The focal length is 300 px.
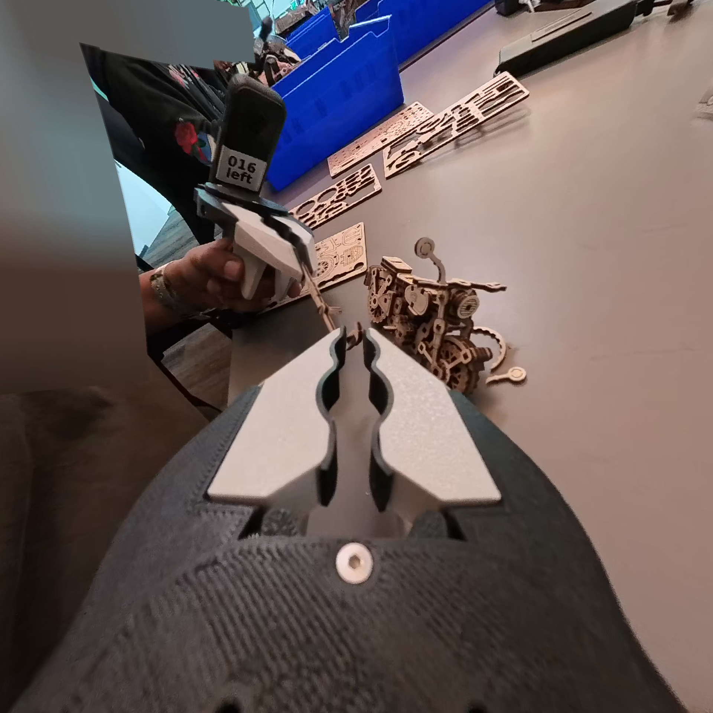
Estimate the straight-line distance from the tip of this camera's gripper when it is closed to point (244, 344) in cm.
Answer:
20.4

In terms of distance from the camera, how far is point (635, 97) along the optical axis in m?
0.26

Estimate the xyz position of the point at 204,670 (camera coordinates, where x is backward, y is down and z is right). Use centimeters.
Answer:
(-3.9, 4.1, -2.0)

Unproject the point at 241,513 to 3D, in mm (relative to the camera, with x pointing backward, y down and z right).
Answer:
(-61, 32, -23)

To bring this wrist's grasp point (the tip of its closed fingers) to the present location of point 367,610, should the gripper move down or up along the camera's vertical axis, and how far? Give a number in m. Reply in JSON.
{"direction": "down", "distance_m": 0.052}

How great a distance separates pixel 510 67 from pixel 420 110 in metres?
0.12

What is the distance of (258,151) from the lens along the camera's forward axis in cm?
26.4

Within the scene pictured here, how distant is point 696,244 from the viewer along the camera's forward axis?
6.59 inches

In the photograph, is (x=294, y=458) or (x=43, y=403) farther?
(x=43, y=403)

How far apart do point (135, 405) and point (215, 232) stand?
676 mm

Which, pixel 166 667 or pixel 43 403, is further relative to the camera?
pixel 43 403

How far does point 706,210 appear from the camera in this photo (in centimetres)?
17.6

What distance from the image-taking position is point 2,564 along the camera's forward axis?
0.15 m

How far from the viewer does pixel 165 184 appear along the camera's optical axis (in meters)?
0.91

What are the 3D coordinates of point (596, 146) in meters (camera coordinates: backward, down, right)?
(-0.246, -0.173, 0.198)

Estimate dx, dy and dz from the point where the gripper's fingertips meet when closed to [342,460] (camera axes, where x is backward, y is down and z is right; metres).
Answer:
(-0.038, 0.081, -0.009)

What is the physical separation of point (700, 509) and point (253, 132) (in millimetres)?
356

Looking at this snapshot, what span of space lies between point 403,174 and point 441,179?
6.5cm

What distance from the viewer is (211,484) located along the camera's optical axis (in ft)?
0.22

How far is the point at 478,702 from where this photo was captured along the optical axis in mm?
37

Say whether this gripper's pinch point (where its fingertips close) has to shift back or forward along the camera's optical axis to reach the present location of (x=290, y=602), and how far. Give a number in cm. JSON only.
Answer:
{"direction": "back", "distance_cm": 10.7}

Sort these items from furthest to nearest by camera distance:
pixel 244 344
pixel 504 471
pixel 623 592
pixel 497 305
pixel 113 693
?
pixel 244 344
pixel 497 305
pixel 623 592
pixel 504 471
pixel 113 693

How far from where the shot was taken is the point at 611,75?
290 mm

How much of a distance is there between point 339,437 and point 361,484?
0.116 ft

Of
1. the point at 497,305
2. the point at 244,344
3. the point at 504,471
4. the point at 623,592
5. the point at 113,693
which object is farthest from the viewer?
the point at 244,344

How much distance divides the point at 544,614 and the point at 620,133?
34.8cm
